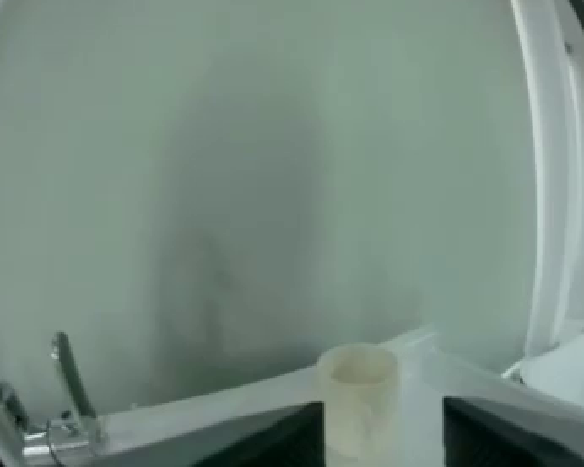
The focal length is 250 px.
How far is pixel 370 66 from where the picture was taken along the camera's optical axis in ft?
1.523

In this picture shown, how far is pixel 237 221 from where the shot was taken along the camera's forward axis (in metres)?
0.383

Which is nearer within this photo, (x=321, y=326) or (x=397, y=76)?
(x=321, y=326)

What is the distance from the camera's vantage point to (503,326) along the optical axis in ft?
2.052

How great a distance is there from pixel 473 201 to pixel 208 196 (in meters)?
0.619

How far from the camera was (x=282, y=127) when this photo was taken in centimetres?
40.7

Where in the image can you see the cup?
(360,386)

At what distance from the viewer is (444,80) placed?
0.541 metres

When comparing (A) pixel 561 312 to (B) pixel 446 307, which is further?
(A) pixel 561 312

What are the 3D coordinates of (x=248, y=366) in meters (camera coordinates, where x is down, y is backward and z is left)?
(0.205, -0.376, 0.076)

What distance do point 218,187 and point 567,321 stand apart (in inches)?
90.98

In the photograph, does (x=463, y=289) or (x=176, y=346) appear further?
(x=463, y=289)

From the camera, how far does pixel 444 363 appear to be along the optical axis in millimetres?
299

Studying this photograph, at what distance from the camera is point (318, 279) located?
0.421 m

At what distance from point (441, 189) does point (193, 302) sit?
547 mm

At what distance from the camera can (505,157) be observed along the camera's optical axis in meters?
0.638

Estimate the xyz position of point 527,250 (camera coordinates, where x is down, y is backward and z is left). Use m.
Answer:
(0.029, -0.688, -0.864)

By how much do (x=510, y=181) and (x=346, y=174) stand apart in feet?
2.114
